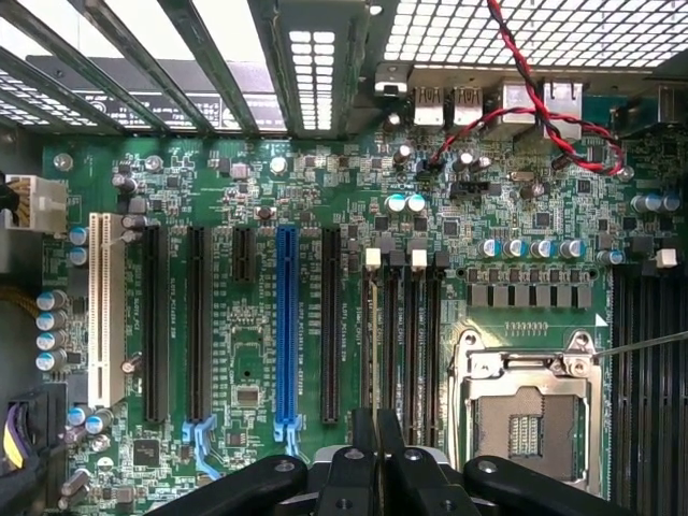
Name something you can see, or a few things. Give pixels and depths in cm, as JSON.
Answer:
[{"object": "socket", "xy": [529, 414], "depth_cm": 20.6}]

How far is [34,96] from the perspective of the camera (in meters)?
0.154

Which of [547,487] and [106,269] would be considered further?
[106,269]

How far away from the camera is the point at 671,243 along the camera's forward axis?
0.210 meters

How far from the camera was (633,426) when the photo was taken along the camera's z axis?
20.8 centimetres

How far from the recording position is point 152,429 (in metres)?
0.200

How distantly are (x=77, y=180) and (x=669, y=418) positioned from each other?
0.310 meters

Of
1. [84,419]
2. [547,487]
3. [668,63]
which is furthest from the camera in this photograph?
[84,419]

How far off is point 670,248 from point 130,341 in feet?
0.879

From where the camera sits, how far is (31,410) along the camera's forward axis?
17.6 cm

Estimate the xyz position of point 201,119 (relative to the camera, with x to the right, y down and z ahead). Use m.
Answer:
(-0.061, -0.061, 0.181)

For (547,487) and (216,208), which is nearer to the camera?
(547,487)

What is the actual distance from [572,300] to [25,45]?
0.290 meters

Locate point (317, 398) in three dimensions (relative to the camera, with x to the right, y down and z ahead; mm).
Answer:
(-12, 65, 204)

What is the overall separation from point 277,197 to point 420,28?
0.096 meters

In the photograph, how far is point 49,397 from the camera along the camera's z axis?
0.186m

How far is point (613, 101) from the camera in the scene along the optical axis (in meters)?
0.198

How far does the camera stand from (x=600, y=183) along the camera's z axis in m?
0.209
